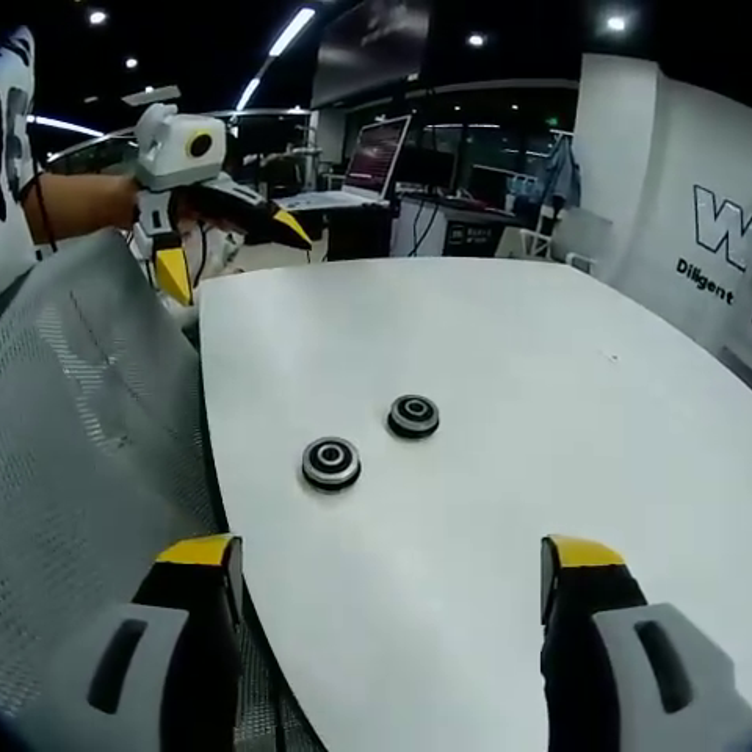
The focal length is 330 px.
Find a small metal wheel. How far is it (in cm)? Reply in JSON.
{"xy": [331, 462], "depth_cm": 22.9}
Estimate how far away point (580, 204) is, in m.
1.83
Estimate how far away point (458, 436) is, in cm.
28.9
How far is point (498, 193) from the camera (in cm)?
250.2
